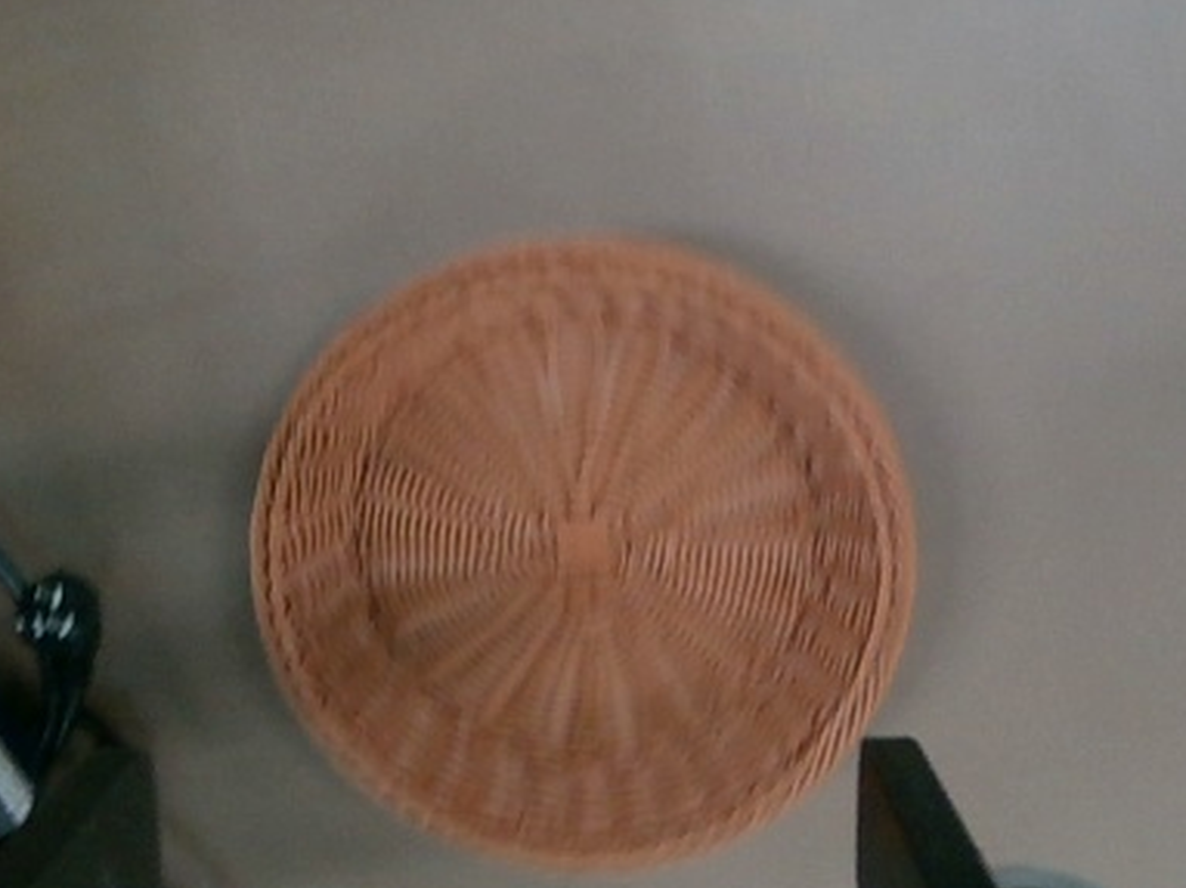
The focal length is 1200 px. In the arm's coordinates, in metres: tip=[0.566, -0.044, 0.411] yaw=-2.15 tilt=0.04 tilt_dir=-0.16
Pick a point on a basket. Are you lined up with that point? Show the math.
Basket: pixel (583, 518)
Going straight down, the gripper lands at: (649, 363)
Gap right in the image ≈ -0.031 m
Gap up in the image ≈ -0.074 m
Image right, in the arm's axes = (cos(yaw), sin(yaw)) = (cos(-2.15), sin(-2.15)) = (-0.547, -0.837)
Image up, in the arm's axes = (-sin(yaw), cos(yaw)) = (0.837, -0.547)
Move = gap right × image right + gap up × image up = -0.031 × (-0.547, -0.837) + (-0.074) × (0.837, -0.547) = (-0.045, 0.066) m
New position = tip + move = (0.566, -0.044) + (-0.045, 0.066) = (0.521, 0.022) m
Distance to move = √((-0.045)² + 0.066²) = 0.080 m
Lined up (within 0.02 m)? 0.080 ≥ 0.02, so no
